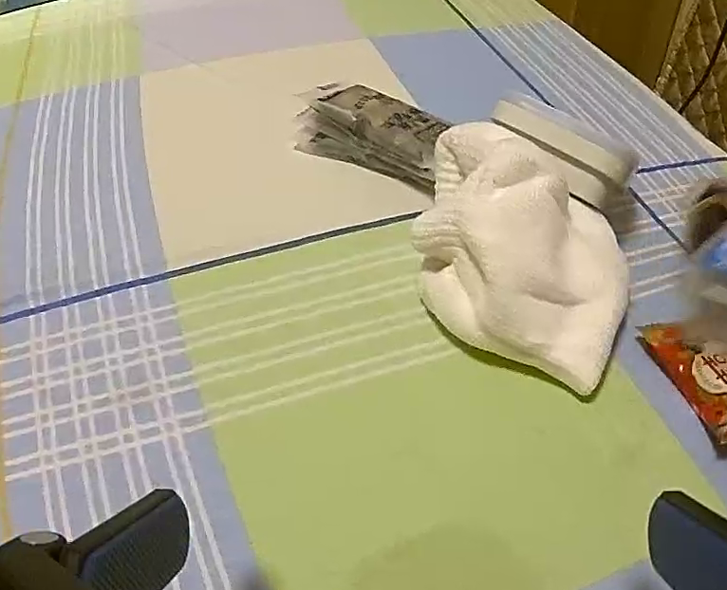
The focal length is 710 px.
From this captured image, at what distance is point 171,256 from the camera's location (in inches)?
11.33

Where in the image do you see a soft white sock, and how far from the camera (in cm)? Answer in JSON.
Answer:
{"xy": [525, 265], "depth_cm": 23.7}

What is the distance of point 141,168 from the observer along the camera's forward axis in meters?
0.330

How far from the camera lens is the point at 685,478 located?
0.219 meters

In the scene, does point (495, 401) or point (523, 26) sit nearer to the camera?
point (495, 401)

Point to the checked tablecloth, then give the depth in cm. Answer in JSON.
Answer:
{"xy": [79, 255], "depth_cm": 28.6}

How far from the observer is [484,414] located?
237 millimetres

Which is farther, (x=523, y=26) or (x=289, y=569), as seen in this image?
(x=523, y=26)

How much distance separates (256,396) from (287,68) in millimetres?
234

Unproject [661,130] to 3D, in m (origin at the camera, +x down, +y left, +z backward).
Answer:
(-0.098, -0.171, -0.380)

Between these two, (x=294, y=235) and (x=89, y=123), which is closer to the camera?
(x=294, y=235)

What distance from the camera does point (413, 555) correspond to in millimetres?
200

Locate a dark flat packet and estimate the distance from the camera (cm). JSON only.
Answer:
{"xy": [359, 137], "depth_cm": 32.5}

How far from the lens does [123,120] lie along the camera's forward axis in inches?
14.12

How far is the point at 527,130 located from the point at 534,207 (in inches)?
1.94

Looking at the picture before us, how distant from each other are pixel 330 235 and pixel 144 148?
116mm

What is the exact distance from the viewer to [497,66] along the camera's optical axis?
41.8 centimetres

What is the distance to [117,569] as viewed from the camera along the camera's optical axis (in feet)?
0.343

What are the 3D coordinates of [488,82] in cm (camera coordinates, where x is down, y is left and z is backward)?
(-12.7, -7.2, -40.2)

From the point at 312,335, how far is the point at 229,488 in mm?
70

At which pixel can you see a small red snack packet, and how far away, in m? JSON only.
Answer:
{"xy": [724, 393], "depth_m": 0.226}

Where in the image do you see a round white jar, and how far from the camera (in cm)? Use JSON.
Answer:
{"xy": [568, 141], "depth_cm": 27.3}
